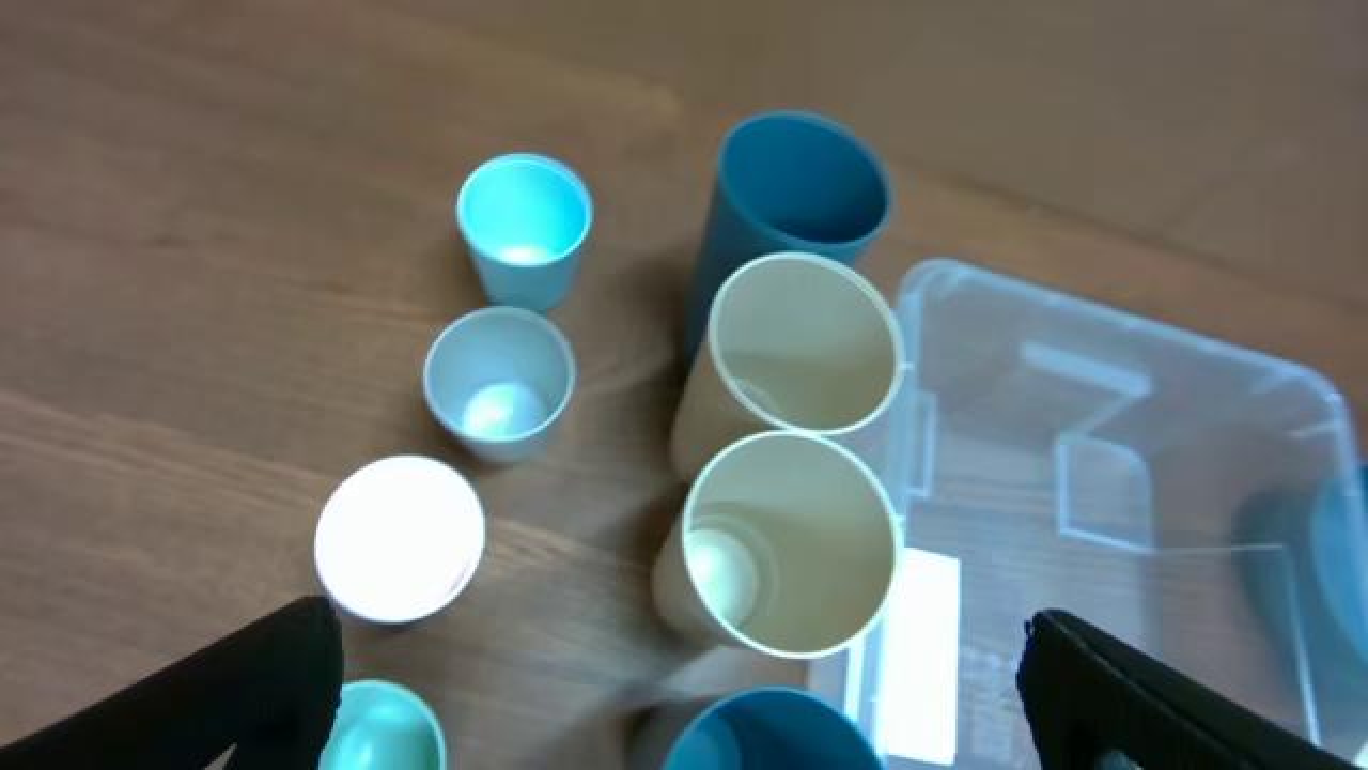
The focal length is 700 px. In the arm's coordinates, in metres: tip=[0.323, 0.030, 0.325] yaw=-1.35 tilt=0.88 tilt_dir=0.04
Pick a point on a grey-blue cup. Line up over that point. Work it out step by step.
Grey-blue cup: pixel (499, 383)
Spot straight below the gripper: (564, 668)
Offset right in the image: about -0.053 m
Offset up in the image: about 0.167 m
Image right, in the arm's axes = (cos(yaw), sin(yaw)) = (cos(-1.35), sin(-1.35)) = (0.219, -0.976)
Image up, in the arm's axes = (-sin(yaw), cos(yaw)) = (0.976, 0.219)
Move = offset right * image right + offset up * image up = -0.053 * (0.219, -0.976) + 0.167 * (0.976, 0.219) = (0.151, 0.088) m
Goal = tip + move = (0.323, 0.030) + (0.151, 0.088) = (0.474, 0.118) m
Length of the move = sqrt(0.151^2 + 0.088^2) = 0.175 m
Lined up before moving (within 0.02 m)? 0.175 >= 0.02, so no
